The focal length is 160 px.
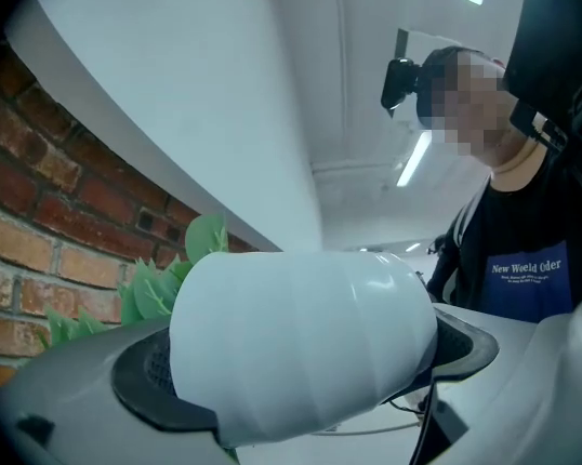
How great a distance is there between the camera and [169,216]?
36.0 centimetres

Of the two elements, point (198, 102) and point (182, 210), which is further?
point (182, 210)

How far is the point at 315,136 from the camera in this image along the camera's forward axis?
6.559 feet

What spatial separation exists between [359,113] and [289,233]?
1811mm

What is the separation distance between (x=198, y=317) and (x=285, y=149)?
976mm

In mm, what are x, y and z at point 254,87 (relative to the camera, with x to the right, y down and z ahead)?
(-152, -529, 486)

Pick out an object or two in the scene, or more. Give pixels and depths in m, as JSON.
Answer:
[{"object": "pot", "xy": [302, 343], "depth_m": 0.059}]

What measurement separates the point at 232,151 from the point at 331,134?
202.6 cm

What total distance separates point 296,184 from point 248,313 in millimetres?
1151

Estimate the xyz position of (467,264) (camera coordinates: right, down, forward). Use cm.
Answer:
(28.2, 5.4, 17.1)

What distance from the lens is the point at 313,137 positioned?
2.02 metres

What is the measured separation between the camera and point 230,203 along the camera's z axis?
379mm

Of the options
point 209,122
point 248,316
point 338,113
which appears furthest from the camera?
point 338,113

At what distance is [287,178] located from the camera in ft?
2.97

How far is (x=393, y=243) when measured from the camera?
3.19 m

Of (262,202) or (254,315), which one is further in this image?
(262,202)

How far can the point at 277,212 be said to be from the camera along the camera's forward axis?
27.74 inches

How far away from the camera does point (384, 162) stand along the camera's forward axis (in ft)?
6.14
